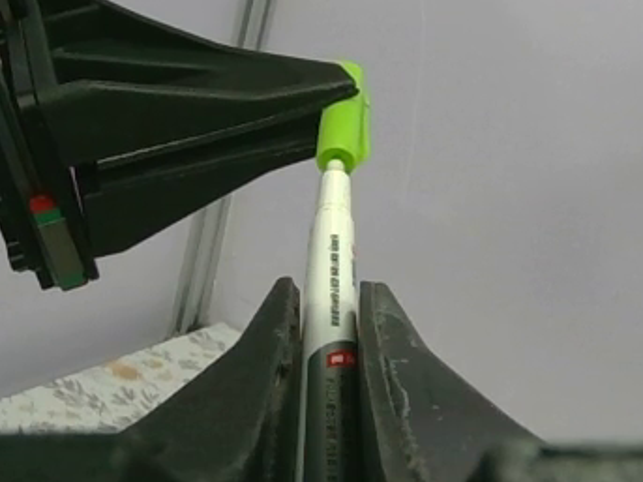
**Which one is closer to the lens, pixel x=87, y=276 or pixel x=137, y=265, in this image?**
Pixel x=87, y=276, by the look of it.

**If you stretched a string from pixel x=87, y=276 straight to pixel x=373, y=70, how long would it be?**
About 67.1cm.

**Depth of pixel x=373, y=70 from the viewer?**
The camera is 85.9cm from pixel x=373, y=70.

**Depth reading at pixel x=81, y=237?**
It's 21.8cm away.

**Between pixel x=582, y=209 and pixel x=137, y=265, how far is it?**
Looks like 48.9cm.

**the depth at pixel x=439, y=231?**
About 84.6cm.

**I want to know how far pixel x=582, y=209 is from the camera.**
I'd estimate 76.4cm.

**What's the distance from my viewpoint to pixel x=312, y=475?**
It's roughly 10.7cm from the lens.

